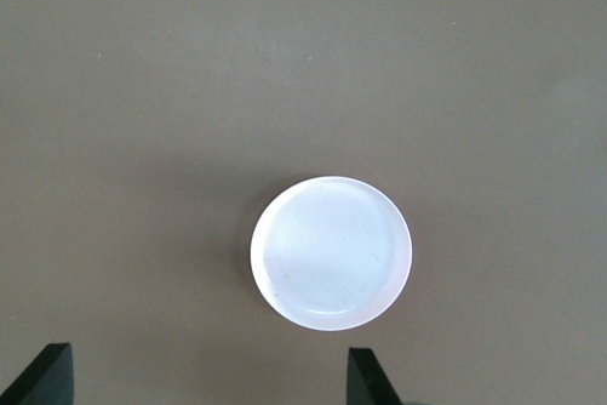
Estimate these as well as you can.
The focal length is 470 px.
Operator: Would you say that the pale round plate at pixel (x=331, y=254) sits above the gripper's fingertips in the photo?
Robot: yes
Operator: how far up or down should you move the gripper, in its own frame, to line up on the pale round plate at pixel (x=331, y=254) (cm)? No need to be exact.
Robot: 6 down
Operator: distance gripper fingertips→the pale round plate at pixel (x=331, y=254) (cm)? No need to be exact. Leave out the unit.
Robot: 41
